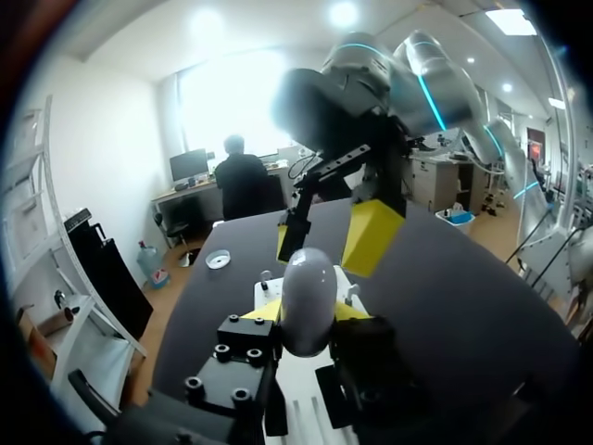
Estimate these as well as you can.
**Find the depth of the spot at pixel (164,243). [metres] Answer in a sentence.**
The estimated depth of the spot at pixel (164,243) from the camera is 2.07 meters.

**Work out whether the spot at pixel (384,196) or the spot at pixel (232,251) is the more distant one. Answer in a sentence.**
Depth comparison of the spot at pixel (384,196) and the spot at pixel (232,251): the farther is the spot at pixel (232,251).

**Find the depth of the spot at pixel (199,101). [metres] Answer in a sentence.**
The spot at pixel (199,101) appears at a camera distance of 2.06 meters.

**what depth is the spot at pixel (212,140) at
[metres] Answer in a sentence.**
The distance between the lens and the spot at pixel (212,140) is 2.35 meters.

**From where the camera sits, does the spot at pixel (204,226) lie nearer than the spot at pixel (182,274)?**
No.

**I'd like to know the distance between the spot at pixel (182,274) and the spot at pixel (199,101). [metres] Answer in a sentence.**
Measured point to point, the spot at pixel (182,274) and the spot at pixel (199,101) are 2.33 meters apart.

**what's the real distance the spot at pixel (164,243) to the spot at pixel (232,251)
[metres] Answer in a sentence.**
The vector from the spot at pixel (164,243) to the spot at pixel (232,251) has a length of 2.32 meters.

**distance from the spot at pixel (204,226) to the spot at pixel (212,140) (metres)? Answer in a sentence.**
Measured in 3D, the distance from the spot at pixel (204,226) to the spot at pixel (212,140) is 1.24 meters.

